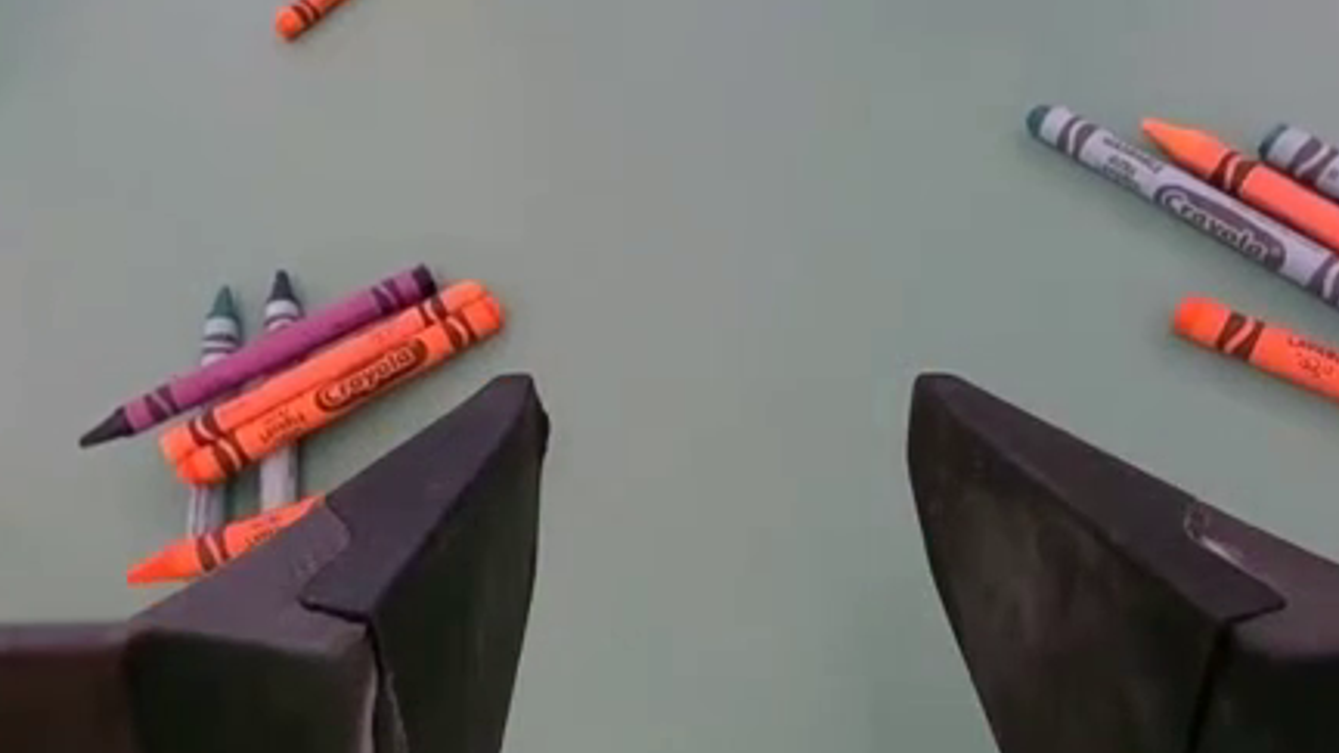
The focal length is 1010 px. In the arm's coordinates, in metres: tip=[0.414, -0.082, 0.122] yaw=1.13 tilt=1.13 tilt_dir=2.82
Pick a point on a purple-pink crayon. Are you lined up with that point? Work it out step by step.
Purple-pink crayon: at (407, 289)
Spot straight below the gripper: (838, 743)
Error right in the picture ~ -0.094 m
Error up in the picture ~ 0.113 m
Picture right, in the arm's axes = (cos(yaw), sin(yaw)) = (cos(1.13), sin(1.13)) = (0.427, 0.904)
Picture up, in the arm's axes = (-sin(yaw), cos(yaw)) = (-0.904, 0.427)
Move = error right * picture right + error up * picture up = -0.094 * (0.427, 0.904) + 0.113 * (-0.904, 0.427) = (-0.142, -0.037) m
Target = tip + move = (0.414, -0.082) + (-0.142, -0.037) = (0.272, -0.119) m
Length of the move = sqrt((-0.142)**2 + (-0.037)**2) = 0.147 m
Lined up (within 0.02 m)? 0.147 >= 0.02, so no
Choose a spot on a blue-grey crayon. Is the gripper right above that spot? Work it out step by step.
Blue-grey crayon: at (1123, 162)
Spot straight below the gripper: (838, 743)
Error right in the picture ~ 0.084 m
Error up in the picture ~ 0.112 m
Picture right, in the arm's axes = (cos(yaw), sin(yaw)) = (cos(1.13), sin(1.13)) = (0.427, 0.904)
Picture up, in the arm's axes = (-sin(yaw), cos(yaw)) = (-0.904, 0.427)
Move = error right * picture right + error up * picture up = 0.084 * (0.427, 0.904) + 0.112 * (-0.904, 0.427) = (-0.065, 0.124) m
Target = tip + move = (0.414, -0.082) + (-0.065, 0.124) = (0.349, 0.042) m
Length of the move = sqrt((-0.065)**2 + 0.124**2) = 0.140 m
Lined up (within 0.02 m)? 0.140 >= 0.02, so no
